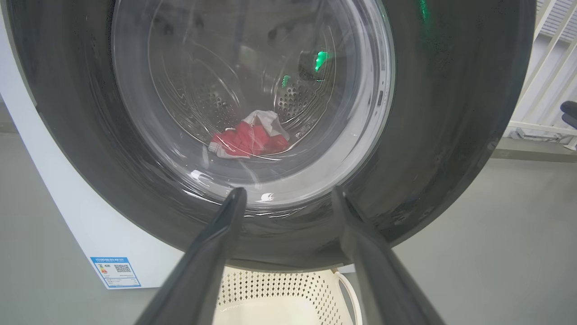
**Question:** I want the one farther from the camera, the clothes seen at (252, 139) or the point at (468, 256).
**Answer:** the point at (468, 256)

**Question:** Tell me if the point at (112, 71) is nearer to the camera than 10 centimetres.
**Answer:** nope

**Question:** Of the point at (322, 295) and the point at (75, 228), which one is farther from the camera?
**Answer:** the point at (322, 295)

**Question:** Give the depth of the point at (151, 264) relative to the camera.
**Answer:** 44.9 centimetres

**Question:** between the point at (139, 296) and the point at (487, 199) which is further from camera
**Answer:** the point at (487, 199)

